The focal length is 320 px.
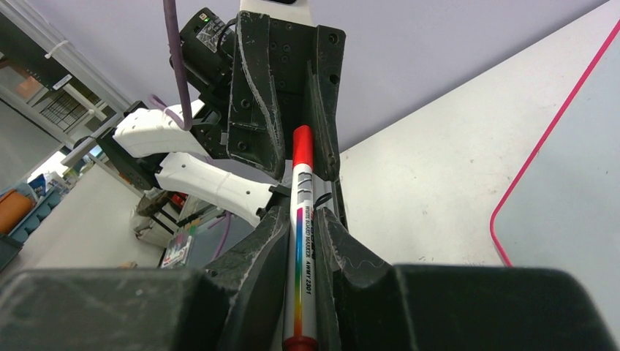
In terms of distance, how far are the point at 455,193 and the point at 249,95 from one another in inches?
15.93

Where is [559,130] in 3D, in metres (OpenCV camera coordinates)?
(0.255, -0.045, 0.317)

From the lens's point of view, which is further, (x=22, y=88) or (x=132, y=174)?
(x=22, y=88)

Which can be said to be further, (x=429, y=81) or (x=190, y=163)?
(x=429, y=81)

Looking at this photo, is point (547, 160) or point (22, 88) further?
point (22, 88)

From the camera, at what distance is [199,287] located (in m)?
0.03

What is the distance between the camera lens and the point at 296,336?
3.38 inches

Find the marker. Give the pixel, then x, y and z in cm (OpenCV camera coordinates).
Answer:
(301, 241), at (-0.2, 2.4, 11.7)

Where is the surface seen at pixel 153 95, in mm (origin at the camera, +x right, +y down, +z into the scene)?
(-334, -173, 685)

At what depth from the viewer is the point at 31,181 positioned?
7.270ft

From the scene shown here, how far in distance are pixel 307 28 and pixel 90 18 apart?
0.58 metres

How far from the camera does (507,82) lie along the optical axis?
1.985ft

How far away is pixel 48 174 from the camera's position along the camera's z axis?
7.704ft

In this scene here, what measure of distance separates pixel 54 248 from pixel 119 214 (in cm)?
53.1

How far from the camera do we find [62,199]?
225.3cm

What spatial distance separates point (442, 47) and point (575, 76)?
232mm

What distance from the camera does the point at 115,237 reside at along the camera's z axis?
239.3 centimetres

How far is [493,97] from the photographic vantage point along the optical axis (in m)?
0.60
